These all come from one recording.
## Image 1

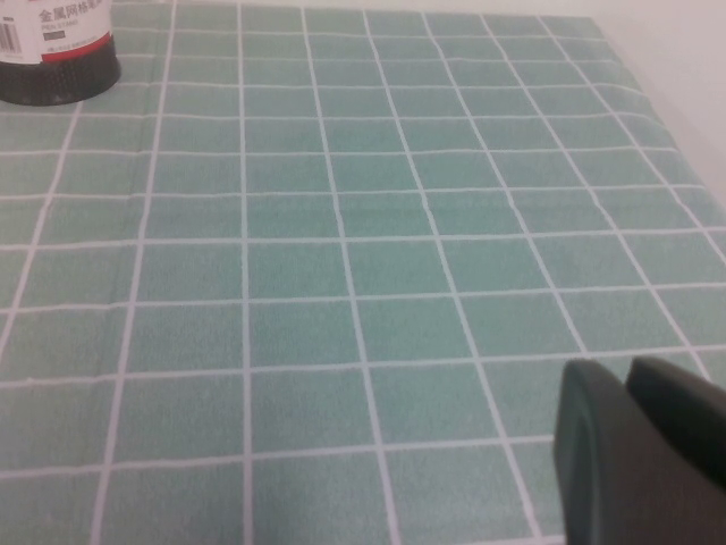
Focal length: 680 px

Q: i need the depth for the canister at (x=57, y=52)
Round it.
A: approx. 42 centimeters
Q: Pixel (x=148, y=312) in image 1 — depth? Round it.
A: approx. 31 centimeters
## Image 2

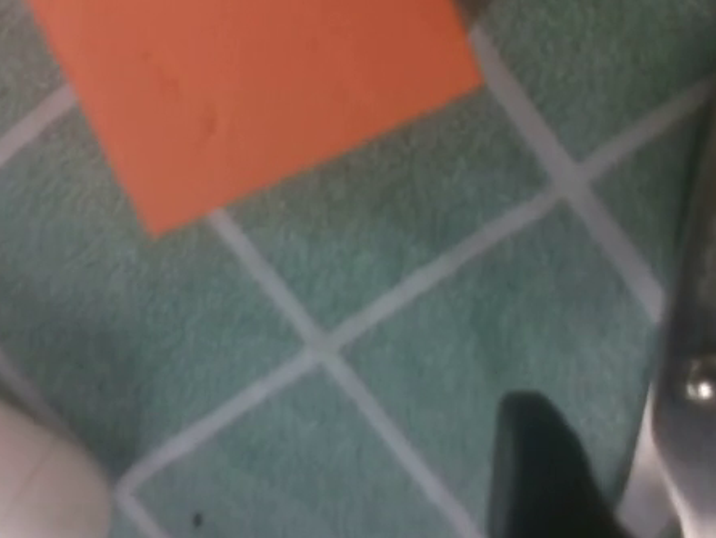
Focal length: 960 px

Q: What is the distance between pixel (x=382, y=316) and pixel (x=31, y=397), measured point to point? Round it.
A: approx. 6 centimeters
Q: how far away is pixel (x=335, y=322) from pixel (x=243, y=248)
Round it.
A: approx. 2 centimeters
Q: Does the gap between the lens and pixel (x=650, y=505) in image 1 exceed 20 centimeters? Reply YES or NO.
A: NO
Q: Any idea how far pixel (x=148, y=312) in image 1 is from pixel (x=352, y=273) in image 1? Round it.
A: approx. 10 centimeters
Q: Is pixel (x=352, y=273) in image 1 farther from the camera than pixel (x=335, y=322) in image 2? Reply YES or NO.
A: YES
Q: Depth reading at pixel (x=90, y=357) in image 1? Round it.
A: approx. 29 centimeters
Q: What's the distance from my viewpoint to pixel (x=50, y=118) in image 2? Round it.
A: approx. 15 centimeters
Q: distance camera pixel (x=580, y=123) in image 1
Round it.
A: approx. 50 centimeters
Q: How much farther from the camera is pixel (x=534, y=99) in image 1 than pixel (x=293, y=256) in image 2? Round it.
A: 37 centimeters
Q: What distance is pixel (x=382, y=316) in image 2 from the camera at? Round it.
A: approx. 16 centimeters
